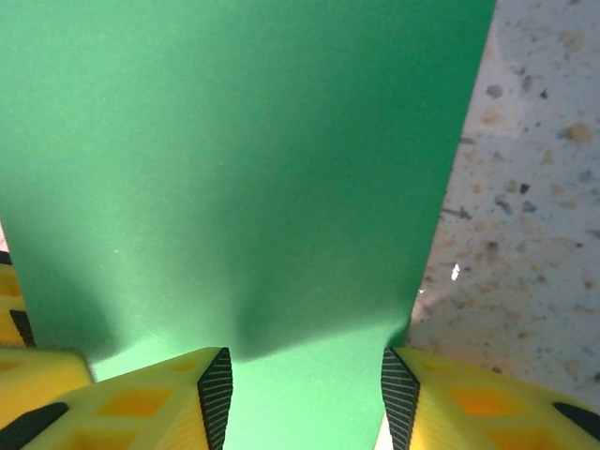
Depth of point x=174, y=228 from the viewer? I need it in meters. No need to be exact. approx. 0.09 m
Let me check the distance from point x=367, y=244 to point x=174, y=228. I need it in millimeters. approx. 45 mm
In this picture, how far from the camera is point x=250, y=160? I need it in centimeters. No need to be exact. approx. 8 cm
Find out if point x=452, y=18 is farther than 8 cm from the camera nope
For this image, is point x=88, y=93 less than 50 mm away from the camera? nope
